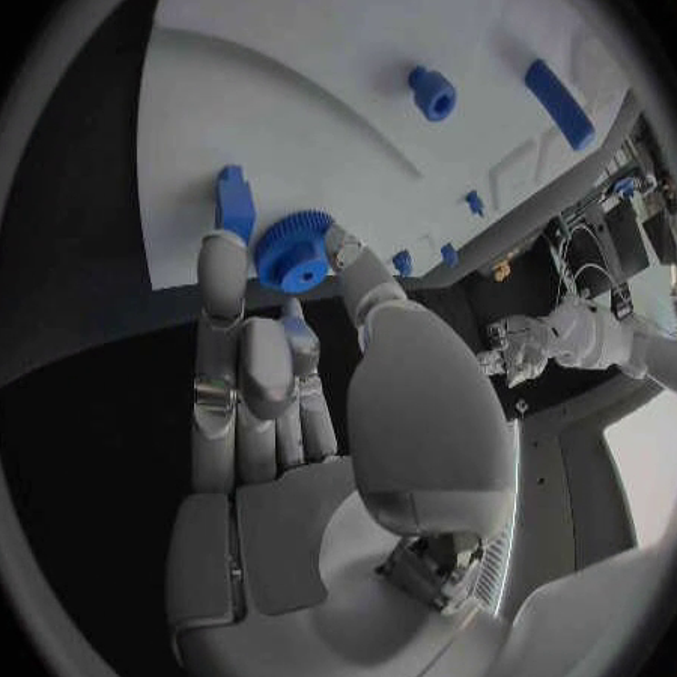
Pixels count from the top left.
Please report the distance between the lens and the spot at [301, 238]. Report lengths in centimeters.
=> around 11.2 cm
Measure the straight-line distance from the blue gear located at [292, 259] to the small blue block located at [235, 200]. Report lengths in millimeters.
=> around 57 mm
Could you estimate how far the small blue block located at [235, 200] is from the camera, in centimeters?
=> around 5.9 cm
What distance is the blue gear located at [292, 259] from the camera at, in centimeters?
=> around 11.5 cm
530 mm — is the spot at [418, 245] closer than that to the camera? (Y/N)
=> Y
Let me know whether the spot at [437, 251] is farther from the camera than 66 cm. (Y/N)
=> N
